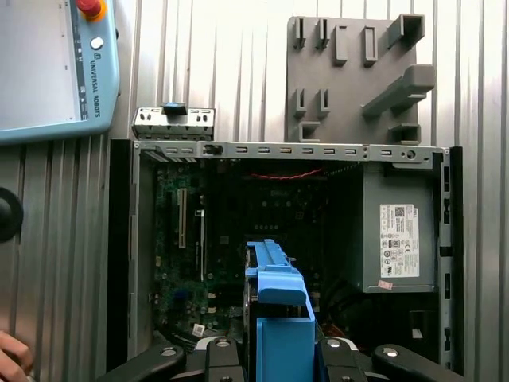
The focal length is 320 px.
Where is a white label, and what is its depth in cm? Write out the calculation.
Position in the image: (398, 231)
Endpoints: (398, 204), (400, 277)
Apparent span = √((400 - 398)² + (277 - 204)²) = 73 px
Real span ≈ 7.7 cm
Depth = focal length × real span / apparent span = 320 × 7.7 / 73 = 33.8 cm
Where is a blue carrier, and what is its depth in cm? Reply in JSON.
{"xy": [281, 317], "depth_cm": 11.3}
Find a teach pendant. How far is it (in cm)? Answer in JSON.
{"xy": [48, 72], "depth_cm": 44.1}
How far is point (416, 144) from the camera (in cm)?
44.9
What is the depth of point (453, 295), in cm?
32.4
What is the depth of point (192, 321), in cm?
45.0
